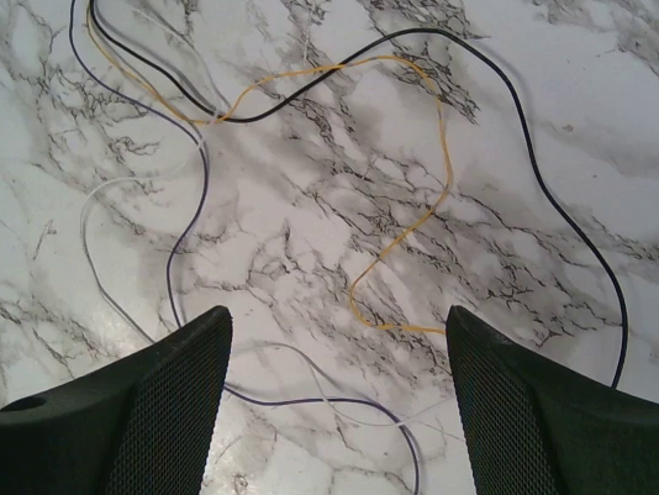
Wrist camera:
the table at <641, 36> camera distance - 29.2cm
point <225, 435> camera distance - 29.2cm
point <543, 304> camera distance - 27.7cm
